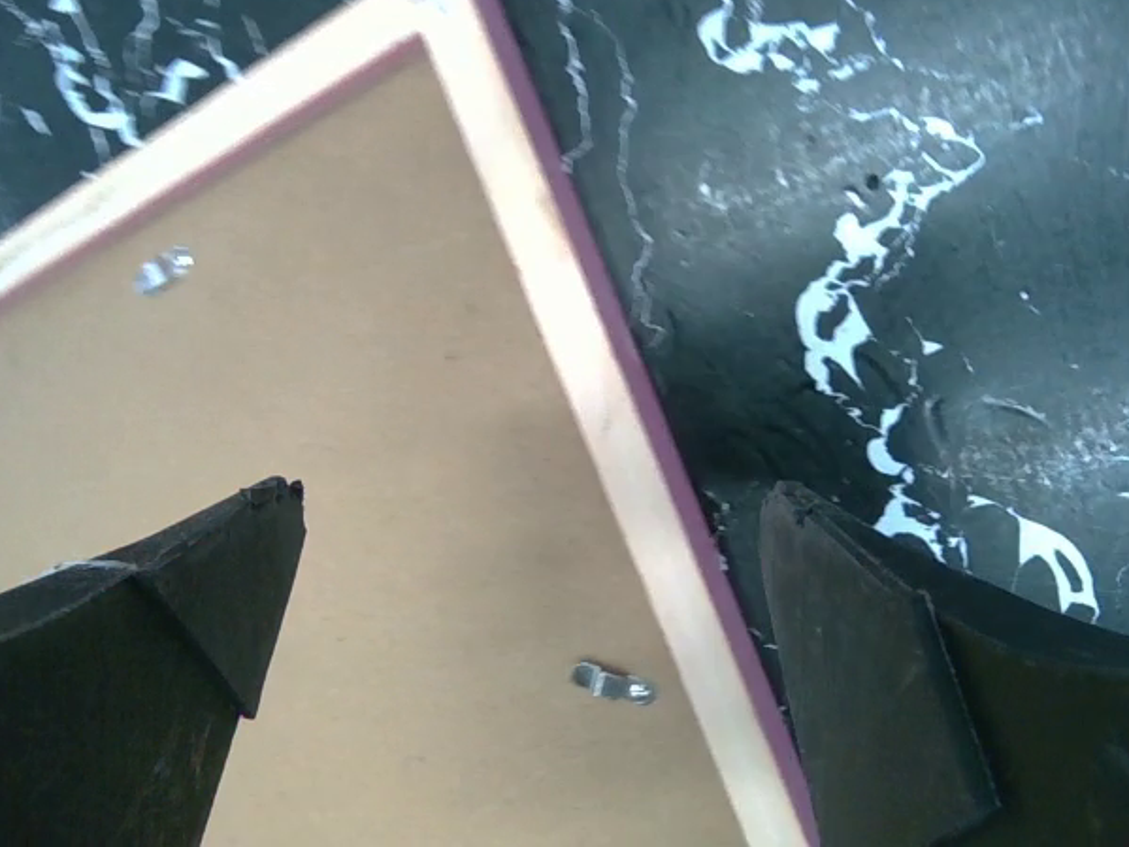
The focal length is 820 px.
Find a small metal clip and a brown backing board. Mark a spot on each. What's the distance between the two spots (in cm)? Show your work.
Small metal clip: pixel (613, 685), depth ≈ 22.4 cm
Brown backing board: pixel (351, 361), depth ≈ 23.5 cm
Gap in the image plane ≈ 11.6 cm
Depth gap = 23.5 − 22.4 = 1.1 cm
Total distance = √(gap in the image plane² + depth gap²) = √(11.6² + 1.1²) = 11.7 cm
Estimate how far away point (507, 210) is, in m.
0.198
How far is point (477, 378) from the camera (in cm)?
22.1
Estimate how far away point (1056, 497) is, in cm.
18.7
